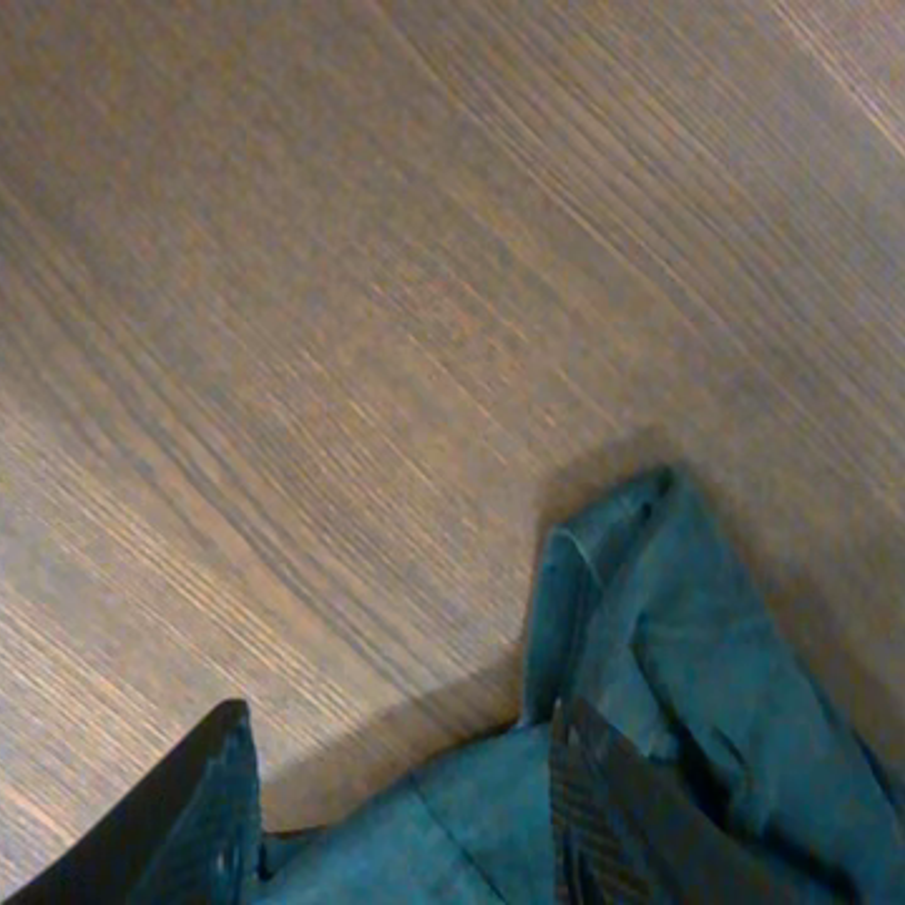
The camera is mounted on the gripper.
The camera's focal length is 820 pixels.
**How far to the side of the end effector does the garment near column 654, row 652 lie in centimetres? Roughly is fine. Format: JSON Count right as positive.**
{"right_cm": 8}

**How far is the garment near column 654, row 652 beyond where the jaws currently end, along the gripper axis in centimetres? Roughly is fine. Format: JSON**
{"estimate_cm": 13}

